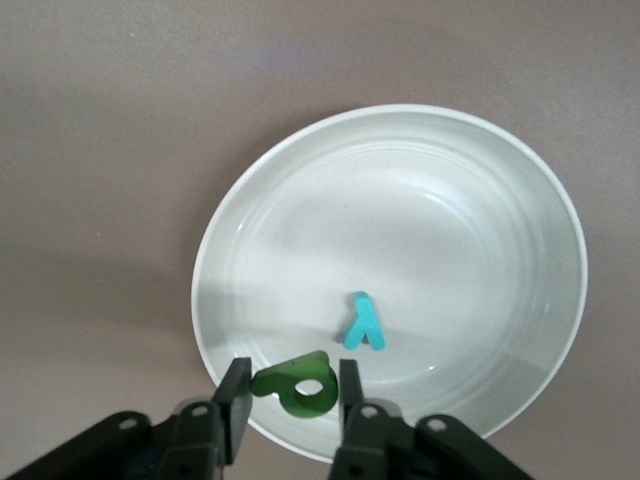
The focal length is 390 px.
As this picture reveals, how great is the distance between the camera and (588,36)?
18.4 cm

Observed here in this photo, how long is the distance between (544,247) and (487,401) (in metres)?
0.10

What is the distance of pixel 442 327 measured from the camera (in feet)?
0.73

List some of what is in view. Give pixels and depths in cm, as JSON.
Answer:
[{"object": "dark green letter", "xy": [300, 391], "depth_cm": 15.9}, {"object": "beige plate", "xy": [431, 200], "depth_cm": 19.8}]

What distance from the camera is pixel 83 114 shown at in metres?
0.18

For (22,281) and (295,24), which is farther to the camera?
(22,281)

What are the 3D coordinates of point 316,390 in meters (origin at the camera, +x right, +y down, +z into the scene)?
(-0.003, 0.063, 0.164)

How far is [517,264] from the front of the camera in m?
0.21

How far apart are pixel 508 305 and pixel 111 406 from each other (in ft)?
0.79

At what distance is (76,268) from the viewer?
205 millimetres

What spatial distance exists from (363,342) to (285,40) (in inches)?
6.38

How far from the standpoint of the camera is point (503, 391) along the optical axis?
0.22m

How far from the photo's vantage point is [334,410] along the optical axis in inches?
9.00

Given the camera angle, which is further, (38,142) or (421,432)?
(38,142)

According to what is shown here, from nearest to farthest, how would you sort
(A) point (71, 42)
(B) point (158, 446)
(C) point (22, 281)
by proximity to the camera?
(B) point (158, 446) → (A) point (71, 42) → (C) point (22, 281)

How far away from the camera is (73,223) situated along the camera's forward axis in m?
0.20

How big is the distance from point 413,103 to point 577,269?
0.383 feet

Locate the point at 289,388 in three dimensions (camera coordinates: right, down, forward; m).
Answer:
(-0.013, 0.057, 0.148)
